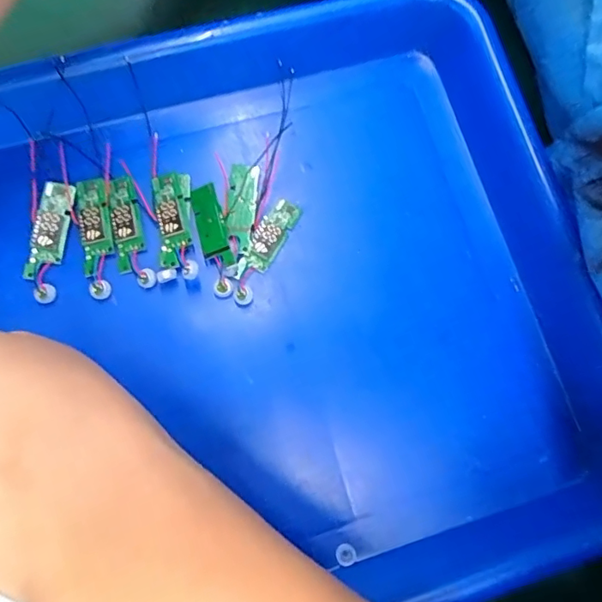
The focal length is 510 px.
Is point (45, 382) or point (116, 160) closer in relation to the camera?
point (45, 382)

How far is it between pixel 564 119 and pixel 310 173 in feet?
0.353

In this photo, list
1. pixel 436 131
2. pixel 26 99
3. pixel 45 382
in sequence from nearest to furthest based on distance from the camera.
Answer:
pixel 45 382 < pixel 26 99 < pixel 436 131

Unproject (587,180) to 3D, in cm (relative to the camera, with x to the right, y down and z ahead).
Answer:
(10.8, -4.5, 19.3)

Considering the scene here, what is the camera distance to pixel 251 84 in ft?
0.788

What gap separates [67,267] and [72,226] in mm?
18

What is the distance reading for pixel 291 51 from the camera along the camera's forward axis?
0.235 m

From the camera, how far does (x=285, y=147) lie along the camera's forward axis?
0.782ft

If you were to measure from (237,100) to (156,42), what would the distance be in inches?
1.66

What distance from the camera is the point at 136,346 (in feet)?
0.722

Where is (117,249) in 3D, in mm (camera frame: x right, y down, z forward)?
(-78, -22, 218)

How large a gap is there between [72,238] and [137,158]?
4.6 centimetres

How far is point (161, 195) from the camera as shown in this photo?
222 mm

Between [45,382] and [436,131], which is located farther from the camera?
[436,131]

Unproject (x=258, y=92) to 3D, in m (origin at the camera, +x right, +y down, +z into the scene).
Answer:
(-0.020, -0.099, 0.242)

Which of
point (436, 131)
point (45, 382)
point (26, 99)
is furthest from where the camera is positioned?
point (436, 131)

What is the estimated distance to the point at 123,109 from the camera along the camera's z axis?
0.231 m

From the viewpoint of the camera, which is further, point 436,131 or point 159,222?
point 436,131

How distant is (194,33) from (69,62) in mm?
53

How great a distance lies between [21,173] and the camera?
23.2 cm

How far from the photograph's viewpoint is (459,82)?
0.808 feet

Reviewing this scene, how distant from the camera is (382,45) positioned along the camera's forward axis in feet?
0.800

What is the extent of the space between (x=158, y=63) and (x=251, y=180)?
63mm
